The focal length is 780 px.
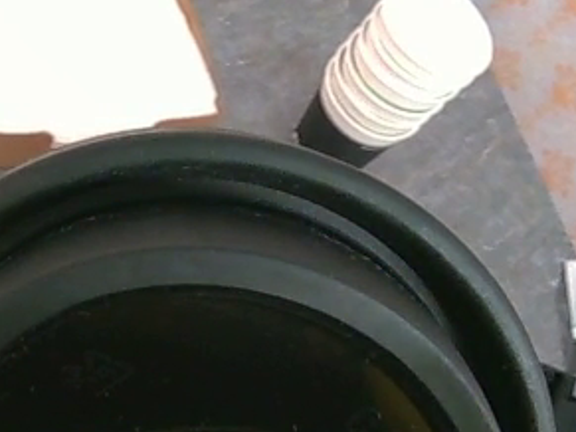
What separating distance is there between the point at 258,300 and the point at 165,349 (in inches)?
0.48

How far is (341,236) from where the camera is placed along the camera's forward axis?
0.089 meters

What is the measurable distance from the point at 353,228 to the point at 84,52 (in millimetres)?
579

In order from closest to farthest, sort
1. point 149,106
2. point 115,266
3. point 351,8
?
point 115,266
point 149,106
point 351,8

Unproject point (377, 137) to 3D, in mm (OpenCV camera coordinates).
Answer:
(68, -61, 631)

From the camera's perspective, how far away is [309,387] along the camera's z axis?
82 mm

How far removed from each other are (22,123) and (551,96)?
59.4 centimetres

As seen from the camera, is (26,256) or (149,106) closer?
(26,256)

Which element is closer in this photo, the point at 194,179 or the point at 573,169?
the point at 194,179

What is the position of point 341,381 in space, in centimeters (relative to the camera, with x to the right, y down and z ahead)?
(0.5, 1.7, 8.1)

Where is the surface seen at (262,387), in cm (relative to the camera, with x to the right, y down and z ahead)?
(-0.3, 1.8, 8.2)

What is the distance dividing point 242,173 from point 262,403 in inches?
0.99

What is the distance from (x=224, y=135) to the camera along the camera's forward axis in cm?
8.7

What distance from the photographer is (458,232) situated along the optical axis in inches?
30.26

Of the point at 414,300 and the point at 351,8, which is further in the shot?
the point at 351,8

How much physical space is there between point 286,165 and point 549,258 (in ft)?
2.497

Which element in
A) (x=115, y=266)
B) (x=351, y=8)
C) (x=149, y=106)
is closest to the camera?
(x=115, y=266)

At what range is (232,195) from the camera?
3.42 inches

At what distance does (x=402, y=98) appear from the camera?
0.590 meters

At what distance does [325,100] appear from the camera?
2.095 ft

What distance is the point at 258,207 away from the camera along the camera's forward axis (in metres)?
0.088

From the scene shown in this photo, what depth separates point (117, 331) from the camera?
0.078m
